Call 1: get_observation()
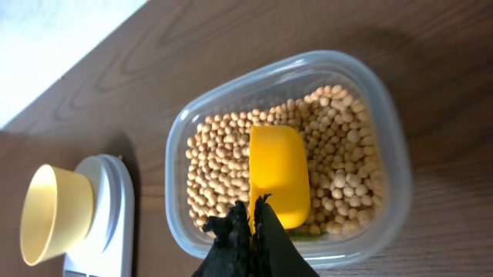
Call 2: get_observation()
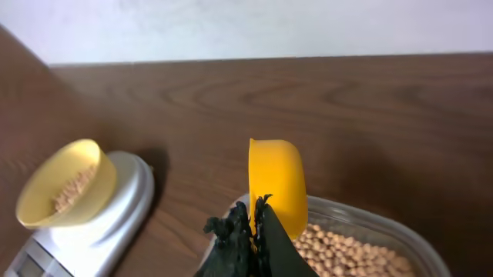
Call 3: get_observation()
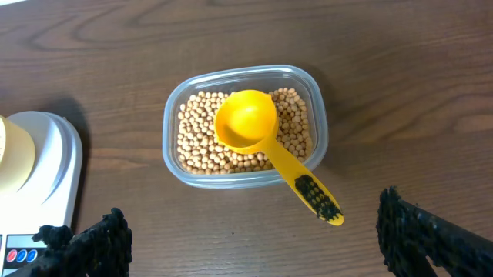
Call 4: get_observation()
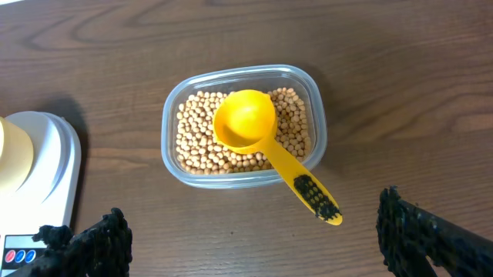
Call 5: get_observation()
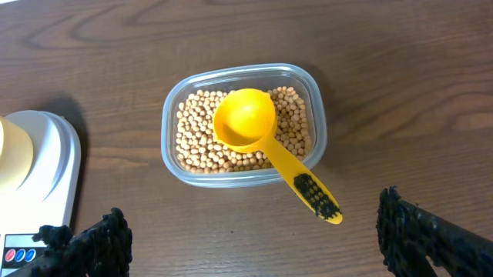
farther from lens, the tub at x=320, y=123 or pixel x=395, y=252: The tub at x=320, y=123.
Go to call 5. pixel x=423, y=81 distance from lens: 30.4 centimetres.
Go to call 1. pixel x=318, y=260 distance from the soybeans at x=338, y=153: 6.2 centimetres.
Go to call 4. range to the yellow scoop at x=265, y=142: 22.8 centimetres.
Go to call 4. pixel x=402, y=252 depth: 7.2 centimetres.
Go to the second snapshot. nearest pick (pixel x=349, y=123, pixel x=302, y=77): Pixel x=349, y=123.
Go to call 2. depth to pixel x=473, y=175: 23.8 centimetres.
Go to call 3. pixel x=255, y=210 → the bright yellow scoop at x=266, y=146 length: 9.6 centimetres.
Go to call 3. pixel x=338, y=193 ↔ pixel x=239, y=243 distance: 12.2 centimetres.
